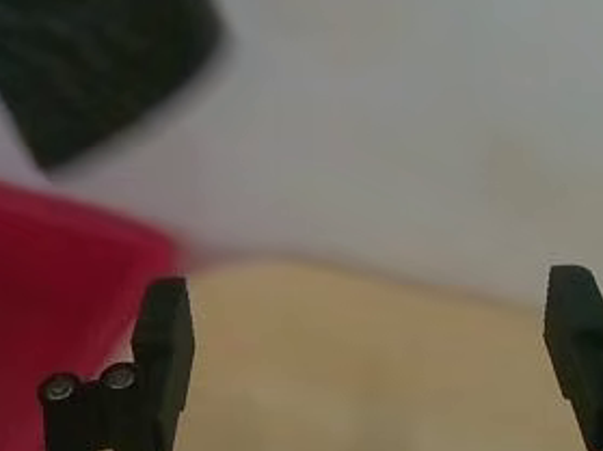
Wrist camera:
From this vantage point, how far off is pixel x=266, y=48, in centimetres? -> 32.6
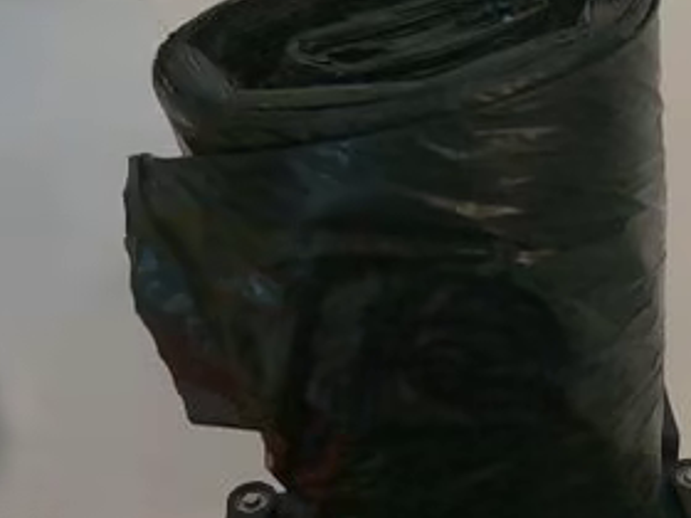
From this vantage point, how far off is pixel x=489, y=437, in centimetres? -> 10.0
